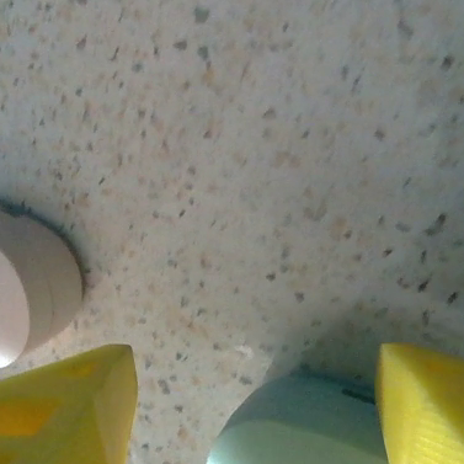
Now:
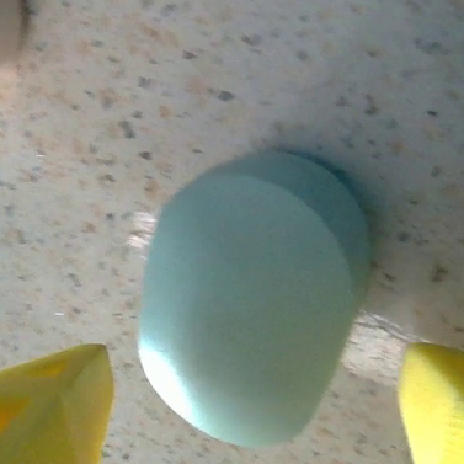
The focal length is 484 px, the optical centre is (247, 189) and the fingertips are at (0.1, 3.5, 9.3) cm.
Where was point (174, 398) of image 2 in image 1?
out of view
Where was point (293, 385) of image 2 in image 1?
out of view
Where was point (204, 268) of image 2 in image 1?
out of view
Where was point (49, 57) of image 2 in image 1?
[102, 320]
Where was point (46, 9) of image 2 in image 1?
[101, 287]
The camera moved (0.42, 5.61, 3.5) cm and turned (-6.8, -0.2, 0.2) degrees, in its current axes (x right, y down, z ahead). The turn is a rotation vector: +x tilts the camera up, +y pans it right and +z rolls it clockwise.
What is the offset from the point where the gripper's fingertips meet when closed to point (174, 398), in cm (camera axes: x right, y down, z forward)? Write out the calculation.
Same point in image 1: out of view, so can't triangulate
Depth ≈ 8.8 cm
Right of the camera = (x - centre x) * depth / focal length = (174 - 247) * 8.8 / 484 = -1.3 cm
Down from the camera = (y - centre y) * depth / focal length = (398 - 189) * 8.8 / 484 = 3.8 cm
From the fingertips = (right, down, depth) - fingertips = (-1.3, 3.8, 8.8) - (0.1, 3.5, 9.3) = (-1.4, 0.3, -0.5) cm
Would the fingertips close on that exact spot? yes
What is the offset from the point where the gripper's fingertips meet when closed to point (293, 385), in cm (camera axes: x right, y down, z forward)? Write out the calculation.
Same point in image 1: out of view, so can't triangulate
Depth ≈ 8.2 cm
Right of the camera = (x - centre x) * depth / focal length = (293 - 247) * 8.2 / 484 = 0.8 cm
Down from the camera = (y - centre y) * depth / focal length = (385 - 189) * 8.2 / 484 = 3.3 cm
From the fingertips = (right, down, depth) - fingertips = (0.8, 3.3, 8.2) - (0.1, 3.5, 9.3) = (0.7, -0.2, -1.1) cm
Would the fingertips close on that exact spot? yes
